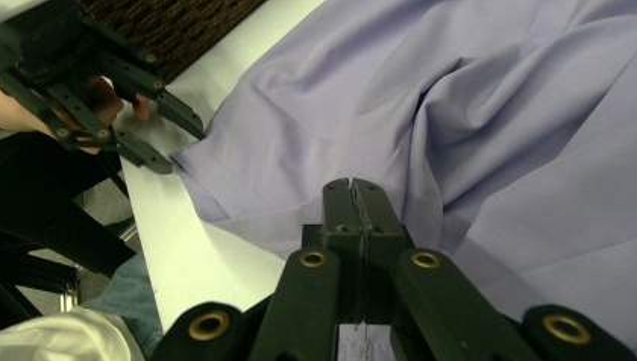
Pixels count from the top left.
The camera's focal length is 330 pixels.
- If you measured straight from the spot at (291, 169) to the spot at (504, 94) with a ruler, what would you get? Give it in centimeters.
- Looks like 12.1 cm.
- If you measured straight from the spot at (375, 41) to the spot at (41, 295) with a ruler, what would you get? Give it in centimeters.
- Looks like 160.0 cm.
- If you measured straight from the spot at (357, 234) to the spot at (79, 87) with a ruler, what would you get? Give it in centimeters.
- Looks like 25.7 cm.
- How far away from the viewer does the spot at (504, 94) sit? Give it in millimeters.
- 160 mm from the camera.
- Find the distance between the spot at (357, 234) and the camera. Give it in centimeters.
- About 7.9 cm from the camera.
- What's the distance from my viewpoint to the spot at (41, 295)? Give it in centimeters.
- That's 125.0 cm.
